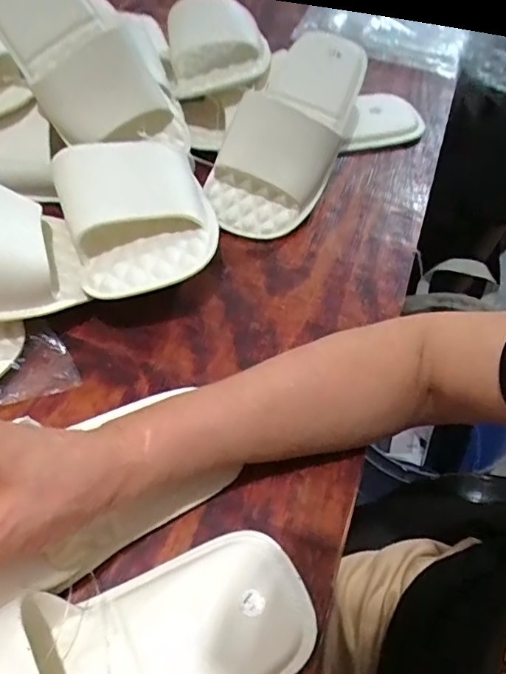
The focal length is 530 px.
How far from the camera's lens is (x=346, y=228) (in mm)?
479

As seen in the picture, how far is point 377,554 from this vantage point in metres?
0.500

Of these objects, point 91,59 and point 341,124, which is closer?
point 91,59

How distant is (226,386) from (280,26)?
0.594 meters

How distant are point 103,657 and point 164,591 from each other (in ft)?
0.136

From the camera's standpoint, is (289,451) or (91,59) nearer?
(289,451)

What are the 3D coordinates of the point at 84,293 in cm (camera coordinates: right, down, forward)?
(-12.1, -3.1, 38.2)

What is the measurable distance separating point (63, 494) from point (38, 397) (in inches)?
5.71

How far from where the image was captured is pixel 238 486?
1.098 ft

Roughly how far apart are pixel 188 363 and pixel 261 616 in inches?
6.82

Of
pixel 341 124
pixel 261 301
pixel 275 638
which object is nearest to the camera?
pixel 275 638

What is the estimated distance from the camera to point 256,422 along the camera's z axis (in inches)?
11.56

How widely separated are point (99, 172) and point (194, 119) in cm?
15.4

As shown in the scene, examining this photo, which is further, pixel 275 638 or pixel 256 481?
pixel 256 481

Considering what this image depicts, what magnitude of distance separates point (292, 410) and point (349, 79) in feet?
1.101

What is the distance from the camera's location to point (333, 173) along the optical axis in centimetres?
50.4

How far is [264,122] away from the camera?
1.521 ft

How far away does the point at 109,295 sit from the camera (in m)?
0.370

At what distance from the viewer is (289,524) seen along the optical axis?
0.324m

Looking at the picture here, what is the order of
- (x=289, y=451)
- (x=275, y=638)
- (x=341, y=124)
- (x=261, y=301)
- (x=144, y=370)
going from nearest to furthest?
(x=275, y=638) → (x=289, y=451) → (x=144, y=370) → (x=261, y=301) → (x=341, y=124)

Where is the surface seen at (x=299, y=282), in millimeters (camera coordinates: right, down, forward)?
(38, -44, 435)

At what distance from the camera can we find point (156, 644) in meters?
0.272

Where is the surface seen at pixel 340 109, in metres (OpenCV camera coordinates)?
(0.078, -0.202, 0.474)
